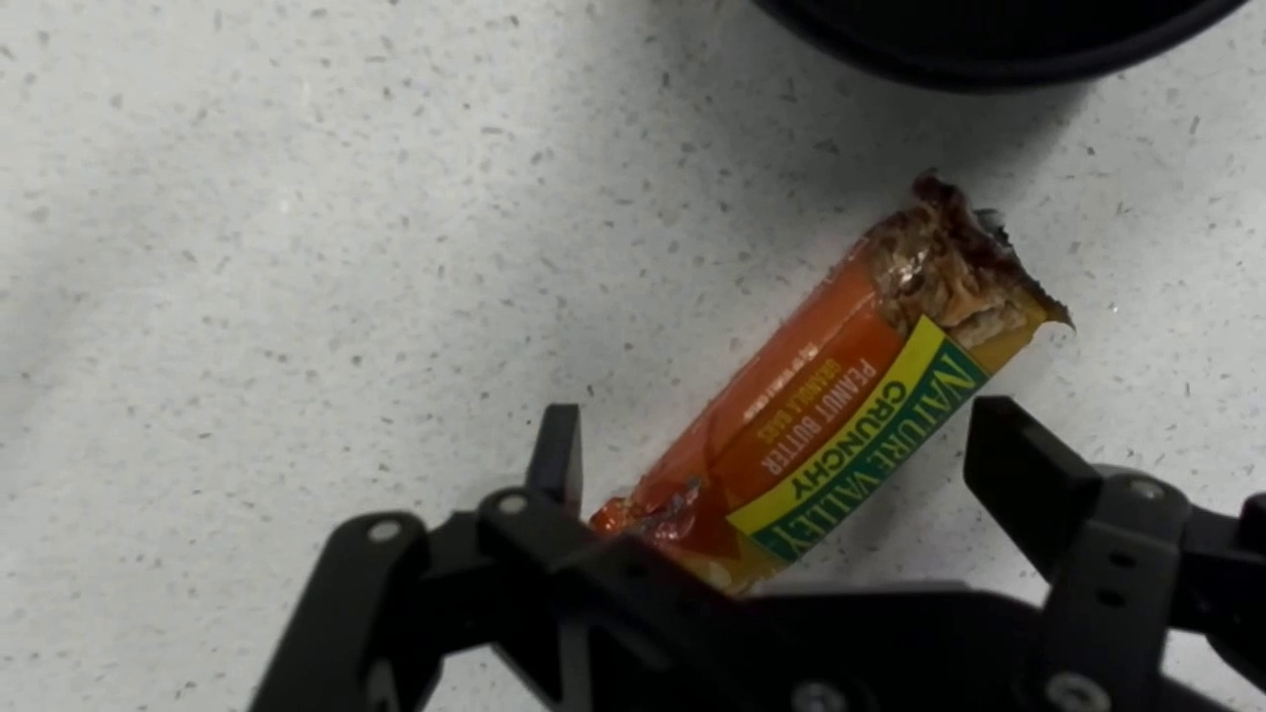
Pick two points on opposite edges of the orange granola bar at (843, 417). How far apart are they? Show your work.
Physical span ≈ 4.4 cm
Opposite edges: (765, 342), (896, 468)
Span in the image = sqrt((896 - 765)^2 + (468 - 342)^2) = 182 px
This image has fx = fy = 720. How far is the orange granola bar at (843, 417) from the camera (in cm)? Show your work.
Depth = focal length * physical span / span in the image = 720 * 4.4 / 182 = 17.4 cm
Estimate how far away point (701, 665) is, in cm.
7.4
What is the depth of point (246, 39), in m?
0.15
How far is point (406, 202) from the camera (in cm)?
16.6
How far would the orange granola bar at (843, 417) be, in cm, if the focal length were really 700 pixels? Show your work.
Depth = focal length * physical span / span in the image = 700 * 4.4 / 182 = 16.9 cm
